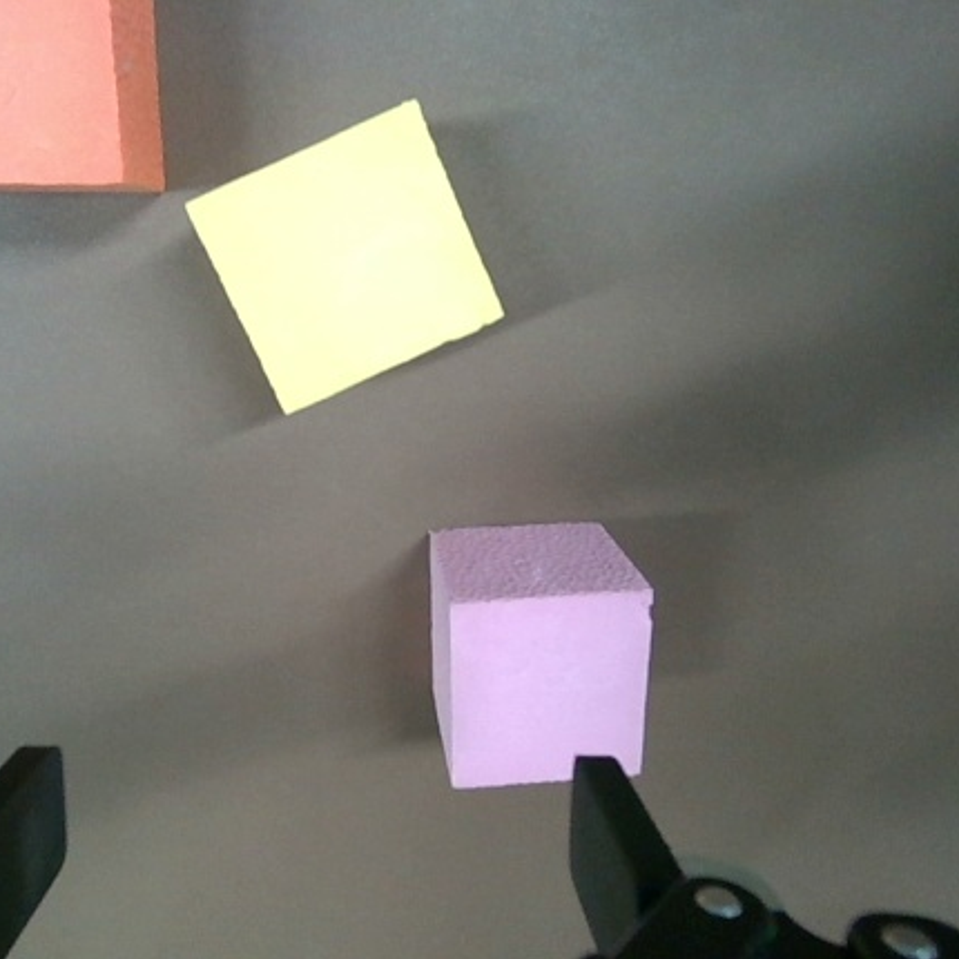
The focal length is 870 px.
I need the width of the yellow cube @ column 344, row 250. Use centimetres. About 6.2 centimetres, judging by the image.
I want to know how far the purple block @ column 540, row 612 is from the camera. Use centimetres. 25.2 centimetres, roughly.
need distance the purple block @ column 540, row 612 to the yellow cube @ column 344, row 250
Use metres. Around 0.116 metres.
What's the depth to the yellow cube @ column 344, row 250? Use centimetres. Depth: 22.1 centimetres.
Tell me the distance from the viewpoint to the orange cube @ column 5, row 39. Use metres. Roughly 0.204 metres from the viewpoint.
